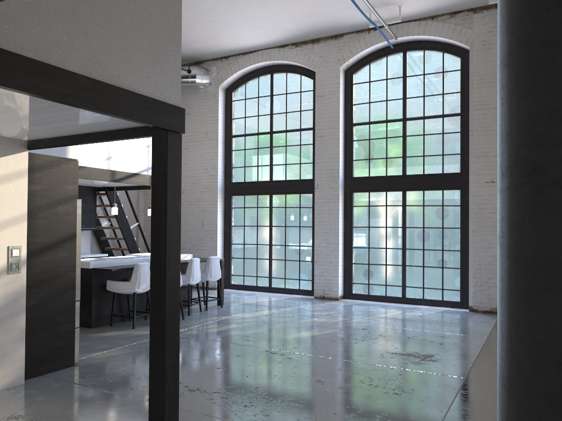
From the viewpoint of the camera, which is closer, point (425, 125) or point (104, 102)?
point (104, 102)

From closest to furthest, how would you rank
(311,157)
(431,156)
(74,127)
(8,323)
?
(74,127) < (8,323) < (431,156) < (311,157)

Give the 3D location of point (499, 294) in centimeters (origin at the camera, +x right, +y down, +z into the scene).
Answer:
(73, 26, 164)

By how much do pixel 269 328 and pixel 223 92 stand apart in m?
6.45

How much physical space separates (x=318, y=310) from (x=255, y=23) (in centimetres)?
560

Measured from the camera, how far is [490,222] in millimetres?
8497

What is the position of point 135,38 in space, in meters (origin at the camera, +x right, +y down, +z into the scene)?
(-0.99, -1.23, 3.32)

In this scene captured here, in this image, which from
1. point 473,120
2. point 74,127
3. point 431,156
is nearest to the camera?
point 74,127

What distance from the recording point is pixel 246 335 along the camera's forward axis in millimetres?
6605

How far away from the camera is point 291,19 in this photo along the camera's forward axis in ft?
30.3

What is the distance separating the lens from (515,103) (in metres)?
1.54

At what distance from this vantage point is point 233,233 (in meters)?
11.5

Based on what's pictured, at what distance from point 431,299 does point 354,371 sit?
4735mm

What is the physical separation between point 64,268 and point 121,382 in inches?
52.7

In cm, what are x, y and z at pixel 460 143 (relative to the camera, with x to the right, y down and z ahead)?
(334, -138, 906)

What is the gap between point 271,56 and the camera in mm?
10680

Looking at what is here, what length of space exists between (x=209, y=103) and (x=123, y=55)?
27.7 feet

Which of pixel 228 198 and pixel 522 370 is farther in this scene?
pixel 228 198

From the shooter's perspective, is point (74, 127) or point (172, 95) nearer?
point (172, 95)

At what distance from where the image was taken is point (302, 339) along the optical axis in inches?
253

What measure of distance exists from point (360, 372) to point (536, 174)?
155 inches

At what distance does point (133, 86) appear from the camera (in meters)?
3.30

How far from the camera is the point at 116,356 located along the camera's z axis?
18.1 feet
